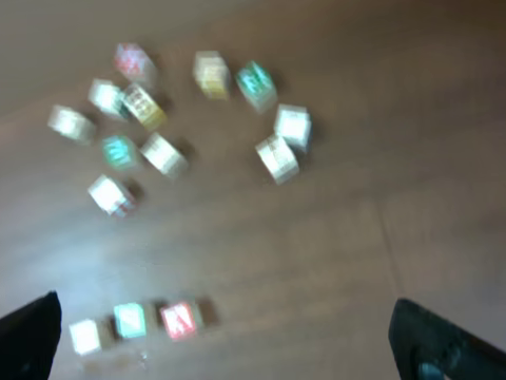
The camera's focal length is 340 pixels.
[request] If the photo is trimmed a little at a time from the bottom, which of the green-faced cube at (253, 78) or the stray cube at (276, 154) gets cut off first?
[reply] The stray cube.
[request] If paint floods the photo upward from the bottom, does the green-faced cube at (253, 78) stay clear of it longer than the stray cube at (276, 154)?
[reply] Yes.
